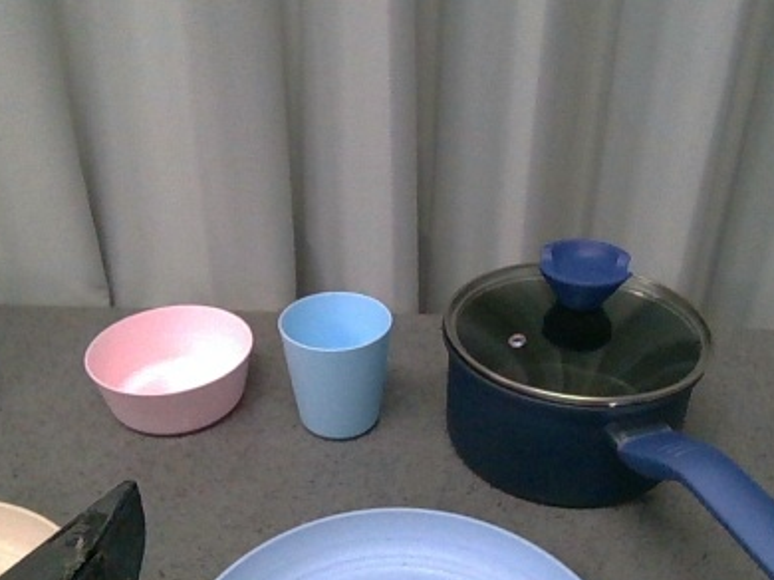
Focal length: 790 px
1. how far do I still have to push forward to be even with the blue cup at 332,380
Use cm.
Around 36 centimeters forward.
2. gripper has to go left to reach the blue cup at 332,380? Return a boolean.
True
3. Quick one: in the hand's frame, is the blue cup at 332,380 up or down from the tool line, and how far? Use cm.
Move 23 centimeters down.
